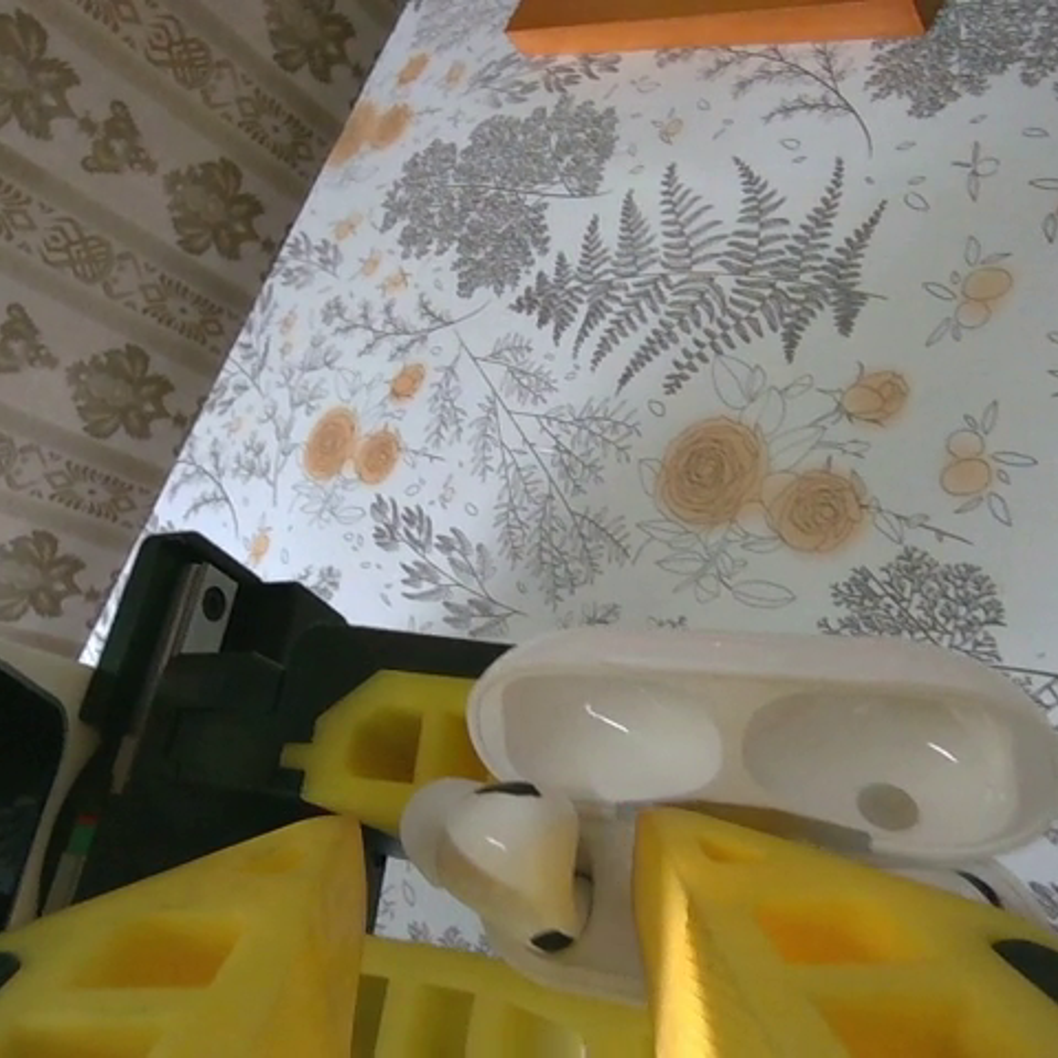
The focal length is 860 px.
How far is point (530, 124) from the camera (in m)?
0.420
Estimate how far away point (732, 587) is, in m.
0.278
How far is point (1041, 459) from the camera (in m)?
0.231
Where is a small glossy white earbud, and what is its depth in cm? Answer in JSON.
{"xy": [497, 856], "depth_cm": 9.0}
